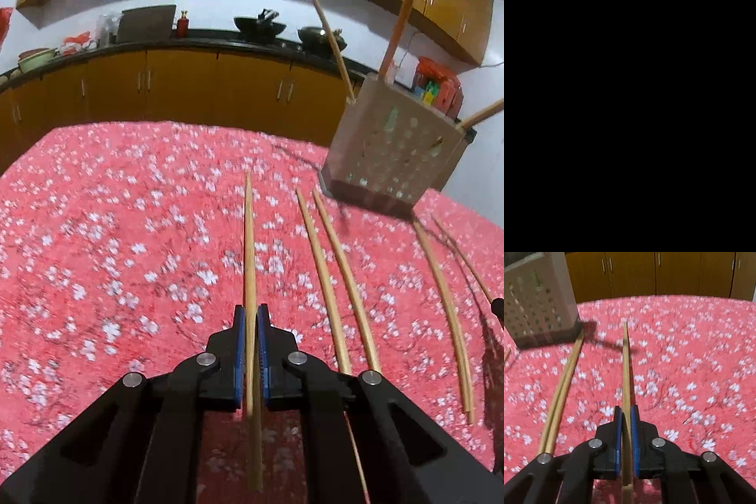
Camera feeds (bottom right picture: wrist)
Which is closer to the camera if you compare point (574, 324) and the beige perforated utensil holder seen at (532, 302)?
the beige perforated utensil holder seen at (532, 302)
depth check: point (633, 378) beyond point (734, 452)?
yes
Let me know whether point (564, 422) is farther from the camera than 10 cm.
yes
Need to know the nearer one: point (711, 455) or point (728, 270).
point (711, 455)
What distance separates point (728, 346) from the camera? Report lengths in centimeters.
21.8 cm
